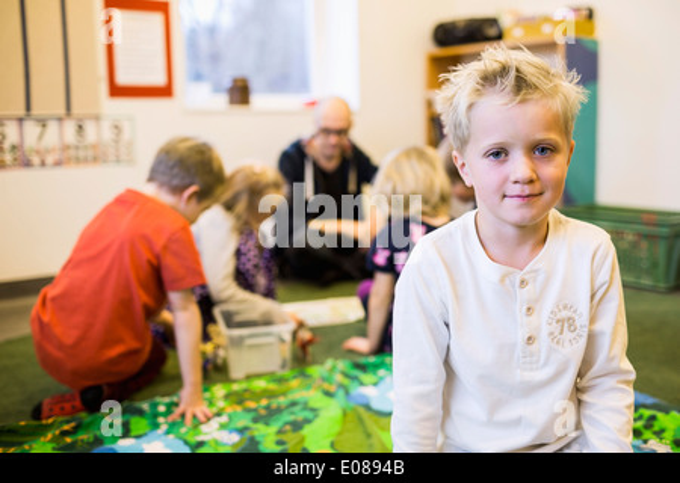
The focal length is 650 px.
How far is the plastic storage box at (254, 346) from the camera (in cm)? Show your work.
Endpoints: (216, 324), (295, 325)
Physical size ~ 18.6 cm
Size in the image = sqrt((295 - 216)**2 + (325 - 324)**2) = 79 px
Distance = focal length * physical size / size in the image = 650 * 18.6 / 79 = 153.0 cm
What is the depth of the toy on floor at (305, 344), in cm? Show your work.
Endpoints: (301, 321), (306, 361)
Physical size ~ 10.4 cm
Size in the image = sqrt((306 - 301)**2 + (361 - 321)**2) = 40 px
Distance = focal length * physical size / size in the image = 650 * 10.4 / 40 = 169.0 cm
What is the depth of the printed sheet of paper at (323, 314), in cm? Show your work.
Endpoints: (285, 311), (360, 302)
Physical size ~ 24.2 cm
Size in the image = sqrt((360 - 285)**2 + (311 - 302)**2) = 76 px
Distance = focal length * physical size / size in the image = 650 * 24.2 / 76 = 207.0 cm
